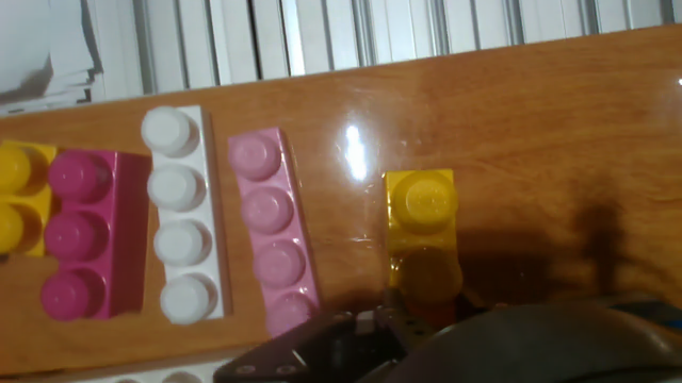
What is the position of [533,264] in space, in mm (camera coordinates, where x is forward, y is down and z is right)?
(289, 42, 111)

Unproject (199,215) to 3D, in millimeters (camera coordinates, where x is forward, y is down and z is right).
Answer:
(279, 13, -86)

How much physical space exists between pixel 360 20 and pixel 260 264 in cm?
15.9

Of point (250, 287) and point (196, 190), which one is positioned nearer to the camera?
point (196, 190)

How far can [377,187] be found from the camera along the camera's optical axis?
0.963ft

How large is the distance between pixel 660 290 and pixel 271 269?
0.749 feet

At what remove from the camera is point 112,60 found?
11.98 inches

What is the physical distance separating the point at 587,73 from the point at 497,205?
9.5 cm

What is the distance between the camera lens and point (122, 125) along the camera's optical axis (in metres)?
0.302

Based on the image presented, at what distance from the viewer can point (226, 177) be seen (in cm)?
29.8

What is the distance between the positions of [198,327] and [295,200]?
10.3 cm

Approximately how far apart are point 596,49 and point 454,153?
104 mm

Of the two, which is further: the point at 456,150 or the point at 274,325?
the point at 456,150

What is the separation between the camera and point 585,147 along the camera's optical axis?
288 mm

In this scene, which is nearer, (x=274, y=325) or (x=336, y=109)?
(x=274, y=325)

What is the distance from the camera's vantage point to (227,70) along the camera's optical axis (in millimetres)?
302

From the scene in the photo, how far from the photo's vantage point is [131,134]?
302mm

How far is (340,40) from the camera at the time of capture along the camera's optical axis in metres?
0.297

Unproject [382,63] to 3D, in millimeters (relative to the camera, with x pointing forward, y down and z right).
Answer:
(296, -80, 21)

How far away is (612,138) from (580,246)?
0.066 metres

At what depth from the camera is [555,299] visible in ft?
0.948
